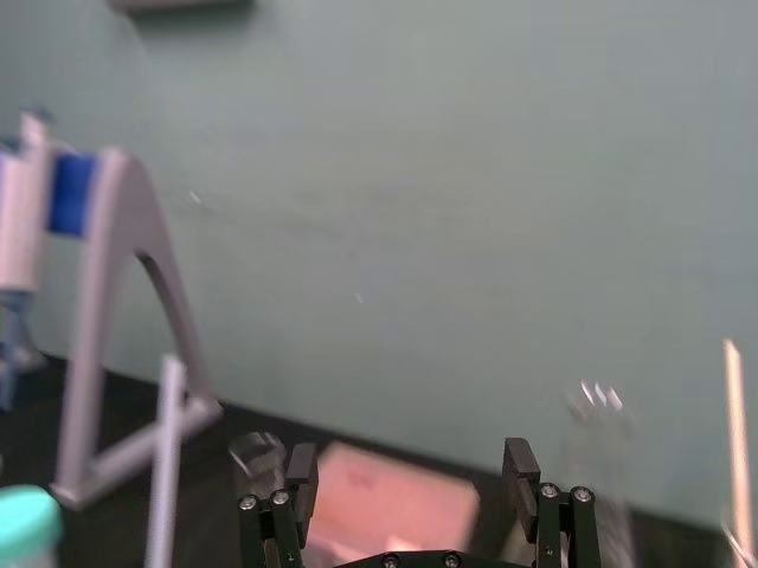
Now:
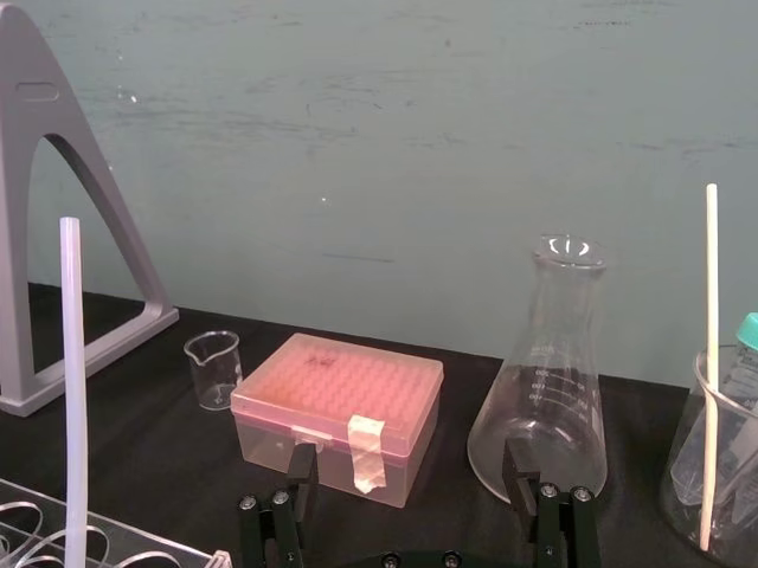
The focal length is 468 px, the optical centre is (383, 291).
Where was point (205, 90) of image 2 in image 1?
[259, 194]
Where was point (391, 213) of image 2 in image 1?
[423, 315]
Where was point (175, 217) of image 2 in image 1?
[218, 302]
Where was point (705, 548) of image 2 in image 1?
out of view
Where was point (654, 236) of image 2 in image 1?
[679, 354]
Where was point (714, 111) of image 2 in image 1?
[733, 244]
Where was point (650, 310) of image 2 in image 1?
[678, 426]
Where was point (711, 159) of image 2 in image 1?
[732, 286]
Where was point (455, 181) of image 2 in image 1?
[485, 290]
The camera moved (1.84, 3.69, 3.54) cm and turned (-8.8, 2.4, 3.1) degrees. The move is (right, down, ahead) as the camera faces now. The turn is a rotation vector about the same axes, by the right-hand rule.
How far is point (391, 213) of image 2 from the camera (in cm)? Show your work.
Same point in image 1: (423, 315)
Lens distortion: small
Corrected for the turn = (423, 315) rotated by (8.8, -2.4, -3.1) degrees = (403, 241)
Disparity in y = 241 - 213 = 28 px
Pixels from centre = 241 - 291 = -50 px
Depth = (focal length * move down - pixels from centre * move ahead) / disparity = (468 * 3.69 - (-50) * 3.54) / 28 = (1726.92 - (-177)) / 28 = 1903.92 / 28 = 68.0 cm
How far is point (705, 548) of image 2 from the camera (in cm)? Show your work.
Same point in image 1: out of view, so can't triangulate
Depth by eye ≈ 23.9 cm
